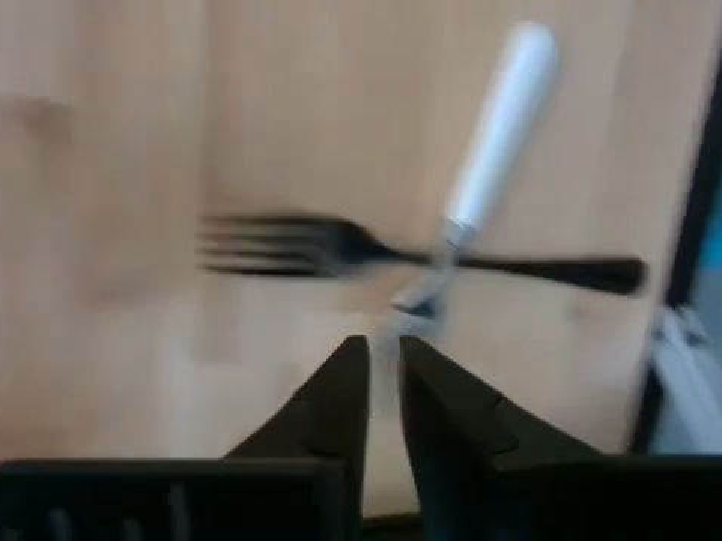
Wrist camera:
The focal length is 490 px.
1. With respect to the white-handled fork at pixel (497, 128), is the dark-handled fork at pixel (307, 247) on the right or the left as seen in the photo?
left
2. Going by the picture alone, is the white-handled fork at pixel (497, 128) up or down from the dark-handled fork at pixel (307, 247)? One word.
up
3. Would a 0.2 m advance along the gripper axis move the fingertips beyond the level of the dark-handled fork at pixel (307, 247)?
yes
